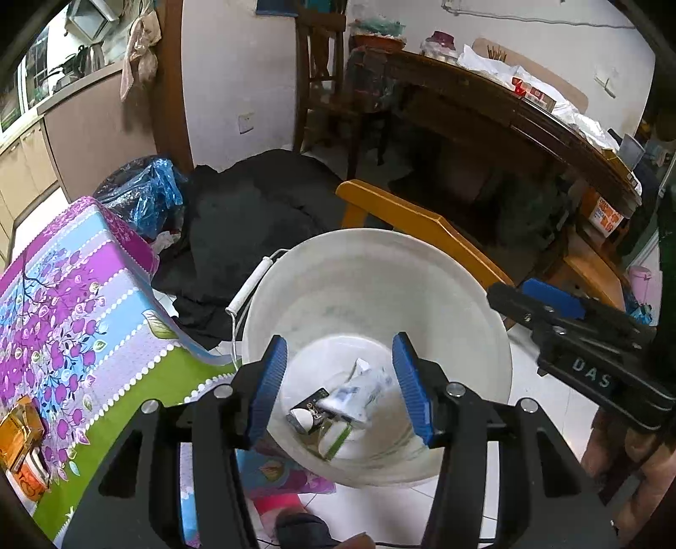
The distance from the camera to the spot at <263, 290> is 0.211 m.
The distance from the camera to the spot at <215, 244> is 0.749 m.
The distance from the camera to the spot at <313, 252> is 0.256 m.
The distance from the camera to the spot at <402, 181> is 1.045 m.
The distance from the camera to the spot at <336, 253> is 0.274 m.
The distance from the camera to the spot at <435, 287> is 0.286 m.
